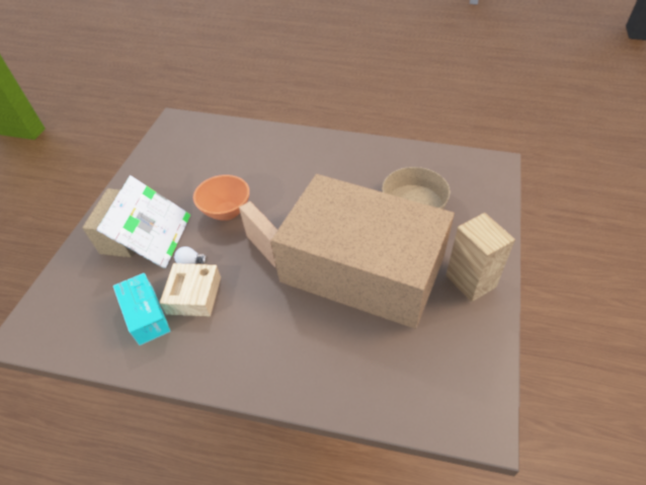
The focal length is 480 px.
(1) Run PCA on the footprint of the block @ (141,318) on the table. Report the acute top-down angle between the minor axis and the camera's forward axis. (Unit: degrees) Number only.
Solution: 62
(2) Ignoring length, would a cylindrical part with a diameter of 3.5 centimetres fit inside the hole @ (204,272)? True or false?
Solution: False
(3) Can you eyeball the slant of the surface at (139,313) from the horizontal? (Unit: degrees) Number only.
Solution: 0
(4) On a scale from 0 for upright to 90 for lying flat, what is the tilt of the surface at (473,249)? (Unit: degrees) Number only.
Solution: 1
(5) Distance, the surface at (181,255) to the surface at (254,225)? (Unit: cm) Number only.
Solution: 14.0
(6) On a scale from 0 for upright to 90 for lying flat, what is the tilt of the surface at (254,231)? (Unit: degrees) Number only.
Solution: 1
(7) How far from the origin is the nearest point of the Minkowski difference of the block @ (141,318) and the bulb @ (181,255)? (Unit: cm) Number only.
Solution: 5.7
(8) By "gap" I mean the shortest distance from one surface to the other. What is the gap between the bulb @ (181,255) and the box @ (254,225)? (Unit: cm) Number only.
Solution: 8.5
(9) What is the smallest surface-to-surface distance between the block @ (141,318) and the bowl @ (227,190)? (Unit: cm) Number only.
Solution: 15.5
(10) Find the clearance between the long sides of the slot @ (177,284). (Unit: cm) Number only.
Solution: 1.7
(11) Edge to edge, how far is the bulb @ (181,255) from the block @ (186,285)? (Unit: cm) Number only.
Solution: 1.0
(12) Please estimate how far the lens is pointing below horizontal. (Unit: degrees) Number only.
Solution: 49
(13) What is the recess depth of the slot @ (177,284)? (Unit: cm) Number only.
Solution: 1.4
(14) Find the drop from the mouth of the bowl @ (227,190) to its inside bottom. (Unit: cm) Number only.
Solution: 4.5
